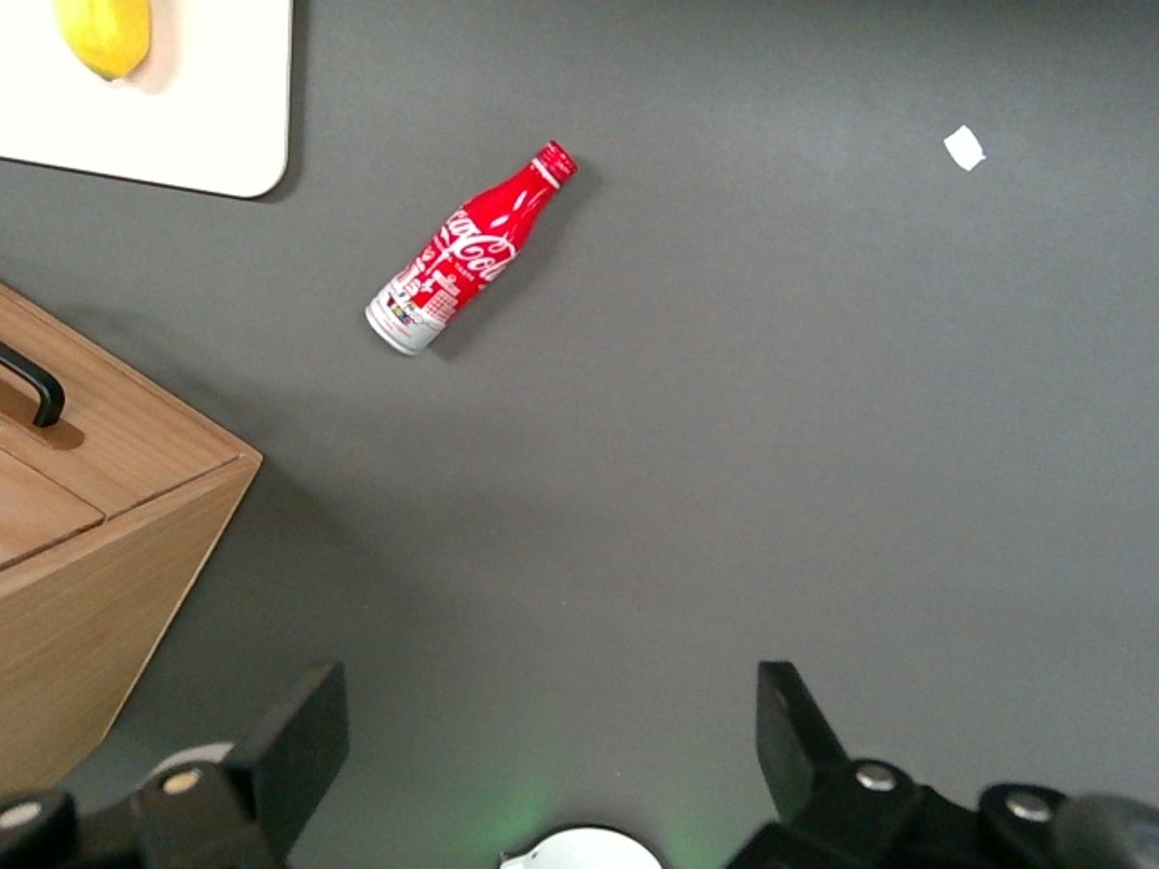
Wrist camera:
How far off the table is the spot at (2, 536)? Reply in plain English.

It's 222 millimeters up.

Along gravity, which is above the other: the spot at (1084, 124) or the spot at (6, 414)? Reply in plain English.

It's the spot at (6, 414).

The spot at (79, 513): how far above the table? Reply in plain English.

It's 177 millimeters up.

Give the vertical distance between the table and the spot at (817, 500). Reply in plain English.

It's 0 millimeters up.

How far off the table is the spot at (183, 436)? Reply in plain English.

It's 44 millimeters up.

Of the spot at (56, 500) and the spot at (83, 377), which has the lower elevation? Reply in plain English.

It's the spot at (83, 377).

